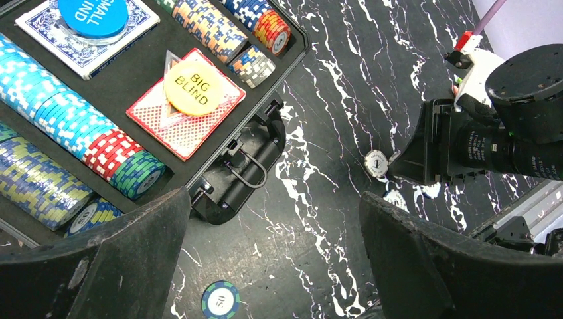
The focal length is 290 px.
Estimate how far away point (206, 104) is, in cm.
25.3
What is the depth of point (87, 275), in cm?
7.1
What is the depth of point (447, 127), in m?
0.310
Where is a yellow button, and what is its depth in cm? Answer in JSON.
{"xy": [194, 92], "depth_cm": 25.0}
